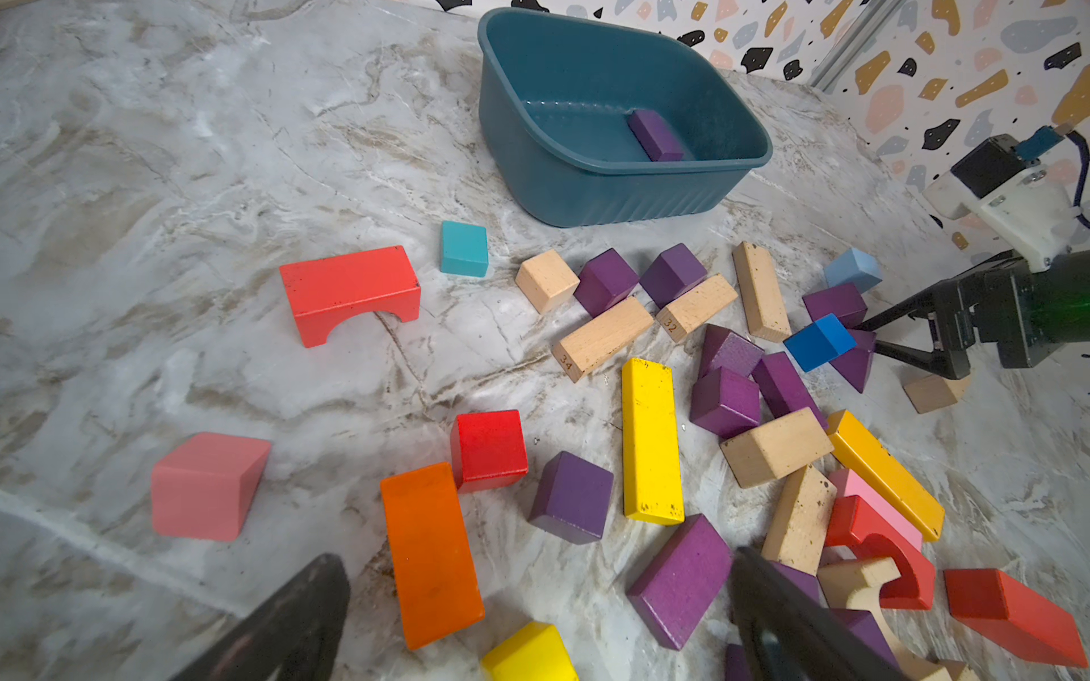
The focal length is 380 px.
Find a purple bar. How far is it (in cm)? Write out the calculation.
Position in the image: (675, 589)
Endpoints: (648, 627), (720, 536)
Apparent size = sqrt((720 - 648)^2 + (627 - 536)^2) = 116 px
Real size ≈ 5.8 cm
Depth = focal length * real size / apparent size = 380 * 5.8 / 116 = 19.0 cm
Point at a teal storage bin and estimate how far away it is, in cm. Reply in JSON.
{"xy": [569, 74], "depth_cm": 34.6}
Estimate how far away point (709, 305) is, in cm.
28.5
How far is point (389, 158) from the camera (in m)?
0.267
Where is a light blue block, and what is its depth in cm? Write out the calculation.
Position in the image: (463, 237)
Endpoints: (464, 274), (465, 223)
Apparent size = sqrt((465 - 464)^2 + (274 - 223)^2) = 51 px
Real size ≈ 3.1 cm
Depth = focal length * real size / apparent size = 380 * 3.1 / 51 = 23.1 cm
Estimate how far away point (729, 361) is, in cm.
26.0
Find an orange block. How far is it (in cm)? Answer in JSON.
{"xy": [440, 601], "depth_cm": 14.2}
